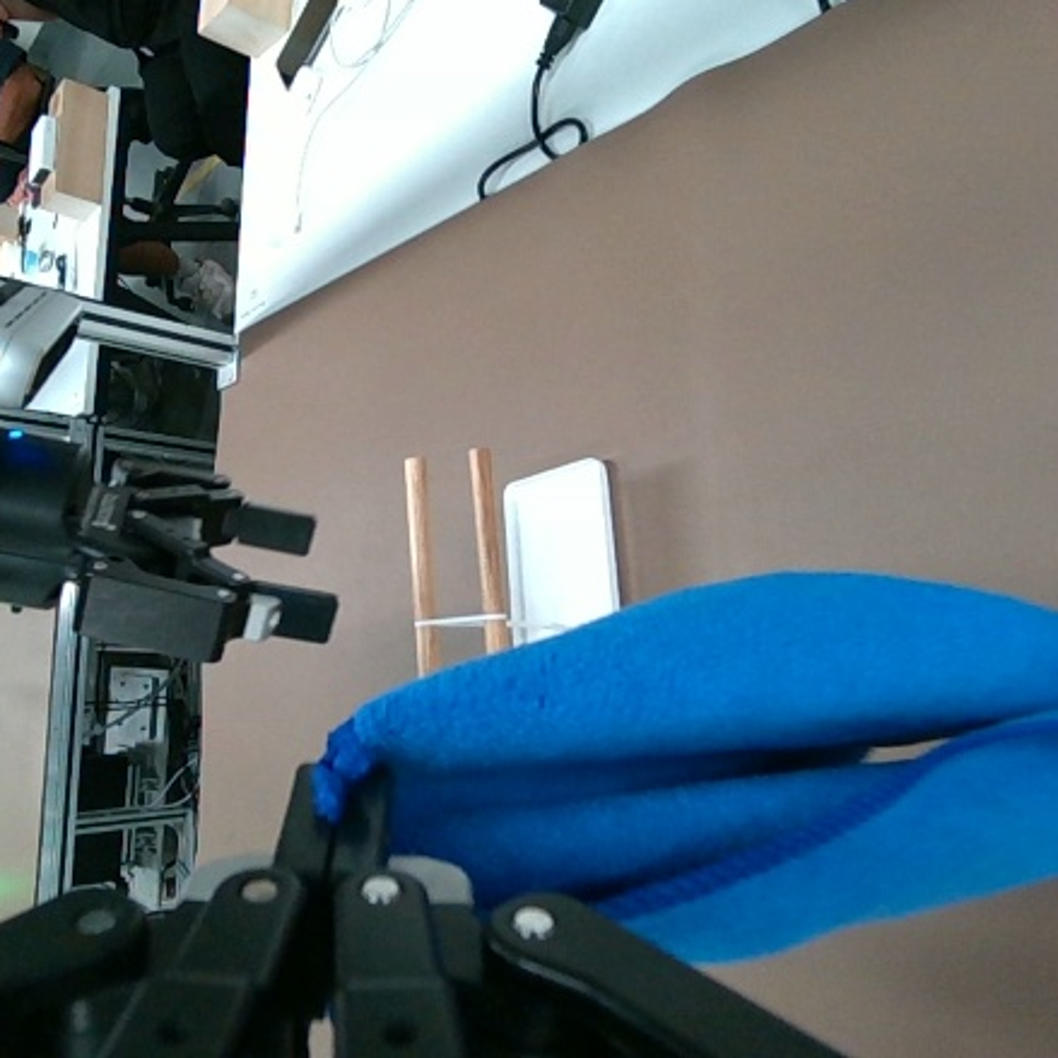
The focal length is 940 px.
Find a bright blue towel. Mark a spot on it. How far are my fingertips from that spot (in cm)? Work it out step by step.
Where the fingertips would meet: pixel (349, 823), depth ≈ 16.4 cm
Bright blue towel: pixel (654, 762), depth ≈ 17.0 cm
Forward = object depth - fingertip depth = 17.0 - 16.4 = 0.6 cm
Right of the fingertips ≈ 5.5 cm
Down from the fingertips ≈ -0.9 cm
Distance = √(forward² + right² + down²) = √(0.6² + 5.5² + (-0.9)²) = 5.6 cm
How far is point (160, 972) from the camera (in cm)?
9.7
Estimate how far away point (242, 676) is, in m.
1.185
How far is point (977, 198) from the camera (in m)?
0.536
